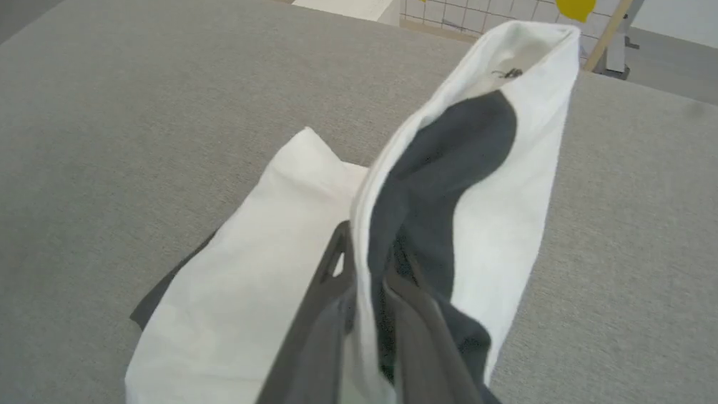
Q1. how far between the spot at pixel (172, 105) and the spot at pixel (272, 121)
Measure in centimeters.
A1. A string stretched from the spot at pixel (172, 105) to the spot at pixel (272, 121) would measure 10.4 cm.

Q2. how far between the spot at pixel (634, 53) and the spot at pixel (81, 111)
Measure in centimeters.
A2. A string stretched from the spot at pixel (634, 53) to the spot at pixel (81, 111) would measure 118.5 cm.

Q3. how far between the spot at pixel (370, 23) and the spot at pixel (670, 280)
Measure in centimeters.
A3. A string stretched from the spot at pixel (370, 23) to the spot at pixel (670, 280) would measure 36.8 cm.

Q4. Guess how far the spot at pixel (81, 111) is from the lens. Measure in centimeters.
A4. In this image, the depth of the spot at pixel (81, 111) is roughly 33.4 cm.

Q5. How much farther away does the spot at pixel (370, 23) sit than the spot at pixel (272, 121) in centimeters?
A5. How much farther the spot at pixel (370, 23) is than the spot at pixel (272, 121) from the camera: 9.7 cm.

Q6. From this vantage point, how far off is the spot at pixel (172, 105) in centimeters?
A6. In camera coordinates, the spot at pixel (172, 105) has a depth of 32.8 cm.

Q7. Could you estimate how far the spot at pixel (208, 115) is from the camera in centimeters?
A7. In this image, the depth of the spot at pixel (208, 115) is roughly 31.8 cm.

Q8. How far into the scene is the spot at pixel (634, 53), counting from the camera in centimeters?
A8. Measured from the camera, the spot at pixel (634, 53) is 90.8 cm away.

